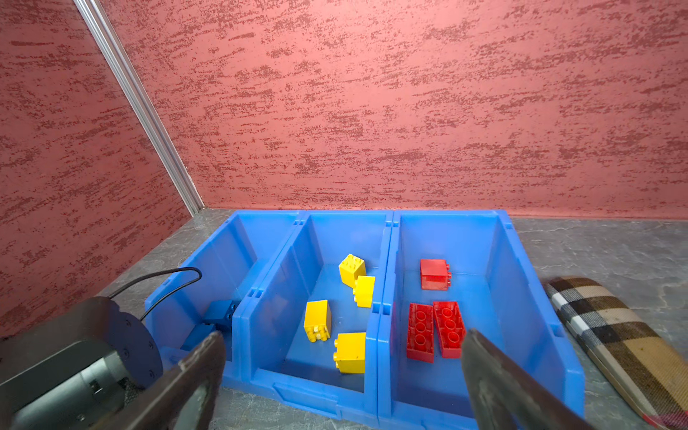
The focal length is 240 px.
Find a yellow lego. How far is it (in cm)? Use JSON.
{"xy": [319, 315], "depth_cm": 34.3}
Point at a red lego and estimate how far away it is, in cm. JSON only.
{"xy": [419, 341], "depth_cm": 30.7}
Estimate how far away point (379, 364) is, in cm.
22.0
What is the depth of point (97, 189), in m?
0.571
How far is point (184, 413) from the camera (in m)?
0.079
